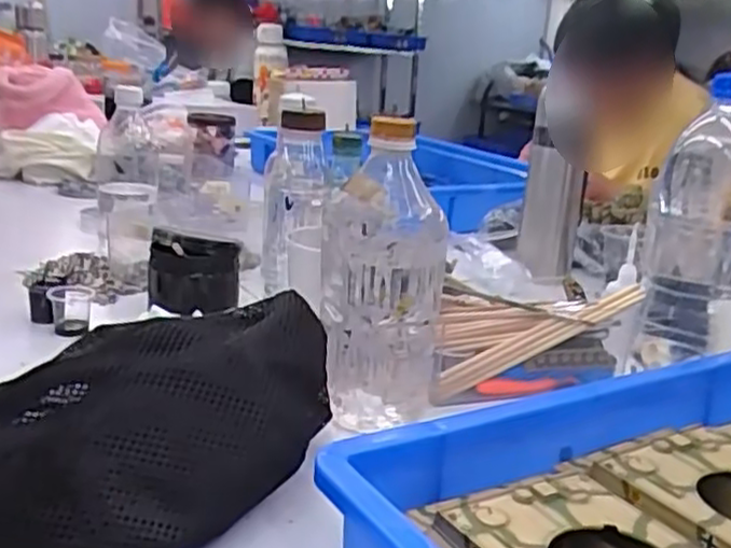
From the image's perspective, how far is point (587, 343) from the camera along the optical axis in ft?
2.041

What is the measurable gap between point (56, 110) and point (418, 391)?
1015 millimetres

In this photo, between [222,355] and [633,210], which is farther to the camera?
[633,210]

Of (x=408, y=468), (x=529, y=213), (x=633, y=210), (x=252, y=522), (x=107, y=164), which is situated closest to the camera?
(x=408, y=468)

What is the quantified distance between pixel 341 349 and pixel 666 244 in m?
0.295

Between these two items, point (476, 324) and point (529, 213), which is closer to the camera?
point (476, 324)

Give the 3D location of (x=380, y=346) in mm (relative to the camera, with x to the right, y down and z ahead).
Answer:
(10, 49, 518)

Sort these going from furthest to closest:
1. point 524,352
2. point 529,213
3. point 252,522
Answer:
point 529,213
point 524,352
point 252,522

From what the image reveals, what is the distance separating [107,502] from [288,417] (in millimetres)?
103

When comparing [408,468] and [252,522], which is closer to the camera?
[408,468]

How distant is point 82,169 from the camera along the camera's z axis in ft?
3.808

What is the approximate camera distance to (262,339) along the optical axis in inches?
17.15

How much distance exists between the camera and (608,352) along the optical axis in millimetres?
641

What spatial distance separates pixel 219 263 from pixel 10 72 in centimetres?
88.0

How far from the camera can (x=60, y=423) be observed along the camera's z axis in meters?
0.385

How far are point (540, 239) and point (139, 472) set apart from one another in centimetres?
72.4

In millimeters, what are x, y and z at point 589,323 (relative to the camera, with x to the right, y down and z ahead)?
(181, 40, 620)

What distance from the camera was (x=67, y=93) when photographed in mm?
1335

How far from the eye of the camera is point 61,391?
0.409 m

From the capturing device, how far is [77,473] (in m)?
0.370

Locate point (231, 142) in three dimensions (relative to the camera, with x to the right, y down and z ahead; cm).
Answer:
(-22.8, -22.3, 131.4)

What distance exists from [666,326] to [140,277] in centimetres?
51.6

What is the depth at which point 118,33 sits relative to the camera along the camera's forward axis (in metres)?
2.031
